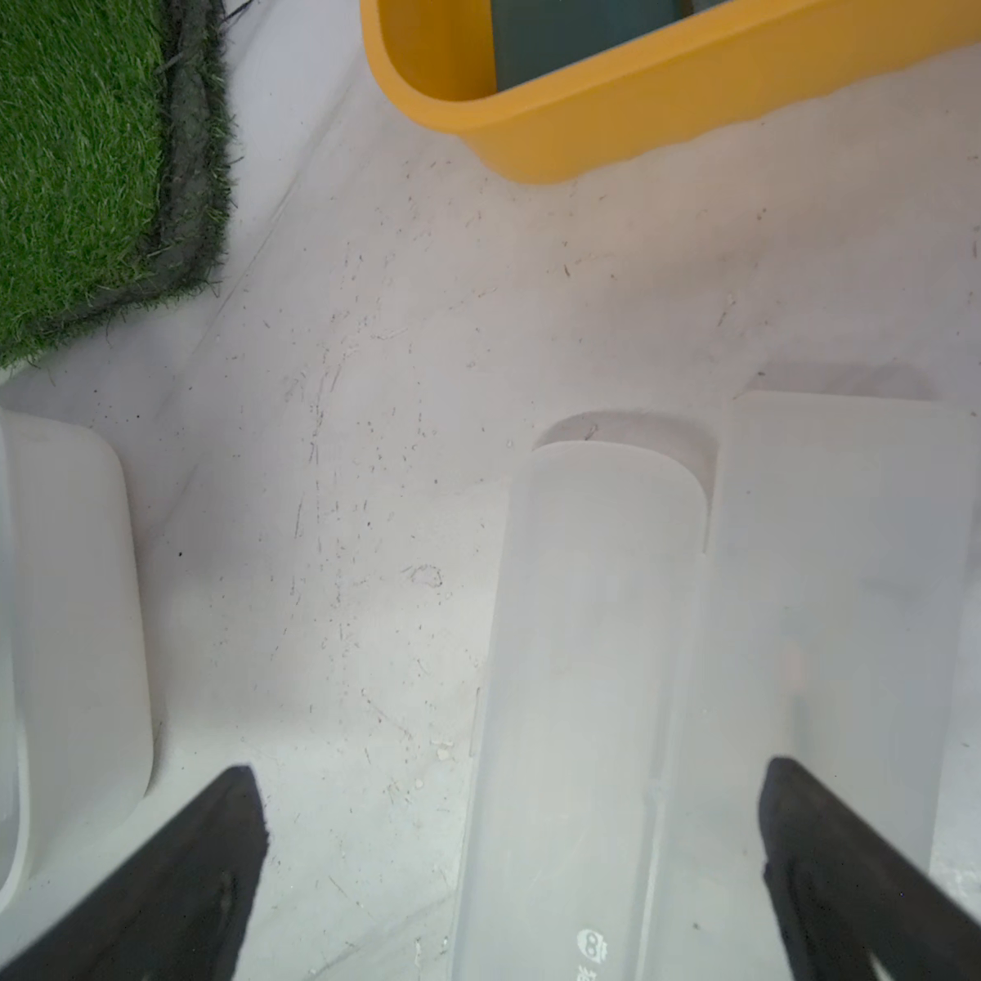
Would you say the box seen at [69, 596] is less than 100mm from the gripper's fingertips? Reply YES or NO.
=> NO
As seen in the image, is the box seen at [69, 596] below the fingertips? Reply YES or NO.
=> NO
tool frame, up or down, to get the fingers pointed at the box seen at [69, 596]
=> down
